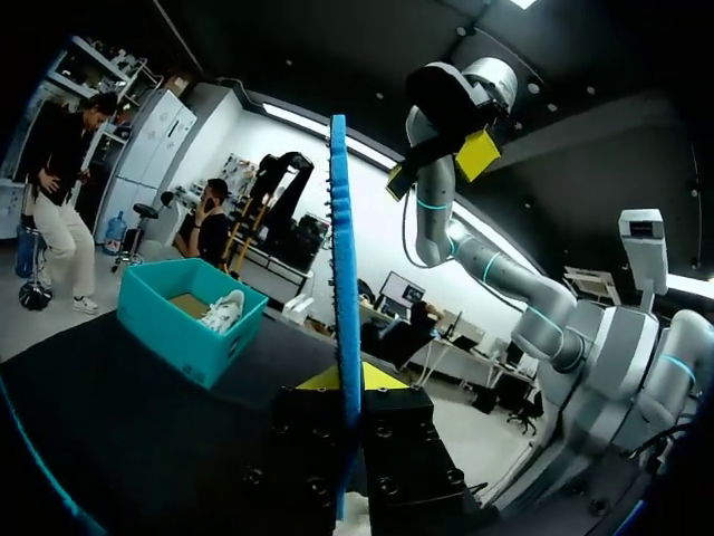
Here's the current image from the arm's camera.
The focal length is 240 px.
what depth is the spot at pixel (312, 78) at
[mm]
Its depth is about 2549 millimetres.
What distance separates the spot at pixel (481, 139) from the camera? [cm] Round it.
14 centimetres or so.
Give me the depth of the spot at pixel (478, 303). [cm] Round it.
Depth: 363 centimetres.
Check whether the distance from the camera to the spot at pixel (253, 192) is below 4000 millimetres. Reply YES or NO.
YES.
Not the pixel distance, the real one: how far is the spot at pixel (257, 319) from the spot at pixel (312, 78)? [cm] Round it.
I get 357 centimetres.
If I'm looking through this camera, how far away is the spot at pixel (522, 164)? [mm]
Maybe 2261 millimetres.
